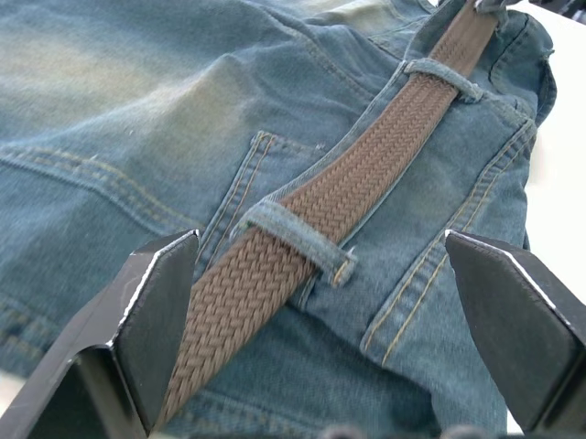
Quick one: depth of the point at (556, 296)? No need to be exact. Around 6 cm.
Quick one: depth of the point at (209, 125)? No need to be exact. Around 20 cm.
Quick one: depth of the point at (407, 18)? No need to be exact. Around 37 cm.
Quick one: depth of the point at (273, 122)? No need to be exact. Around 22 cm.
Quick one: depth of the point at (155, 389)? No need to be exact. Around 7 cm.
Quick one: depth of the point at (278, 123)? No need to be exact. Around 22 cm.
